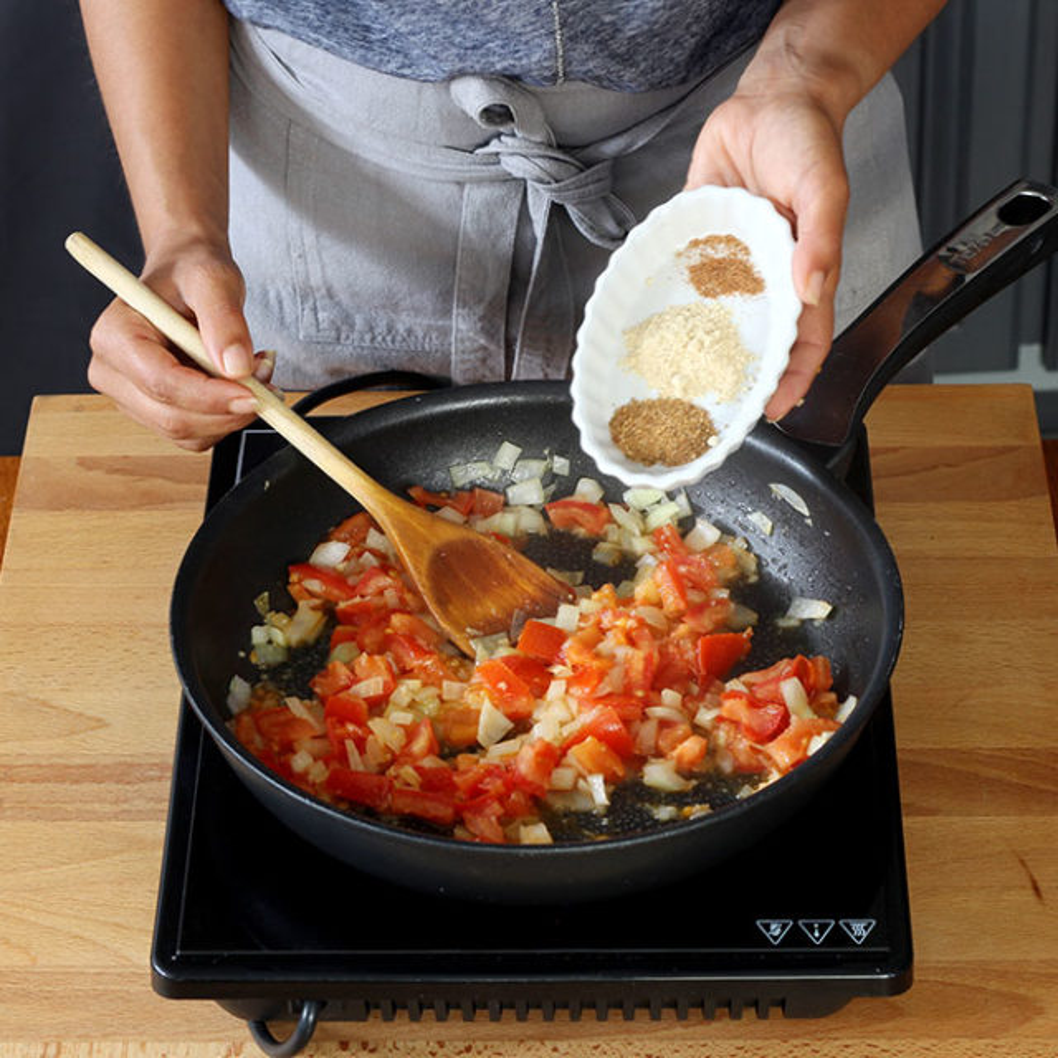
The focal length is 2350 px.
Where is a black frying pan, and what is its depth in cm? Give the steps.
Position in the image: (728, 500)
Endpoints: (225, 751), (1052, 248)
Span in pixels = sqrt((1052 - 225)**2 + (751 - 248)**2) = 968 px
Physical span ~ 37.0 cm
Distance from the camera = focal length * physical span / span in pixels = 2350 * 37.0 / 968 = 89.8 cm
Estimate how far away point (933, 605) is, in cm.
95.7
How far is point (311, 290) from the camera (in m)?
1.091
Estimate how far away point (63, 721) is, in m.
0.927
